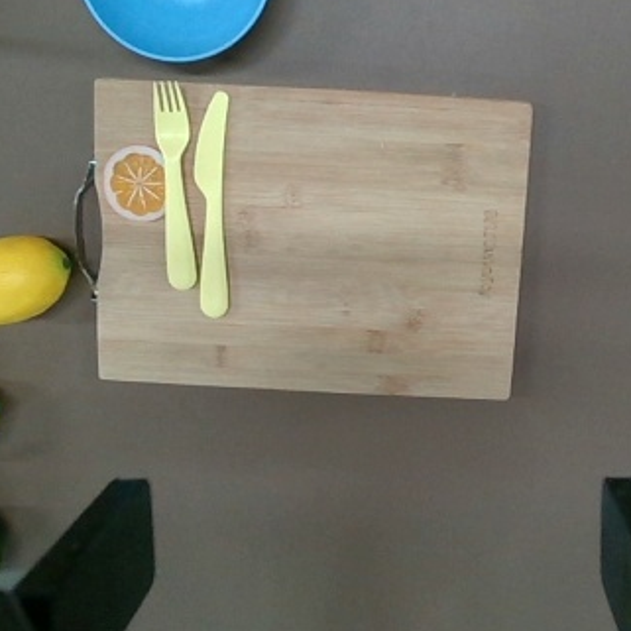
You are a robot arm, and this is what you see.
depth from camera for the wooden cutting board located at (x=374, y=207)
587 millimetres
Give the up/down error between the gripper's forward axis and the wooden cutting board, measured in the wrist camera view.
25 millimetres up
Q: lateral offset of the wooden cutting board from the end effector's fingertips.
31 millimetres to the left
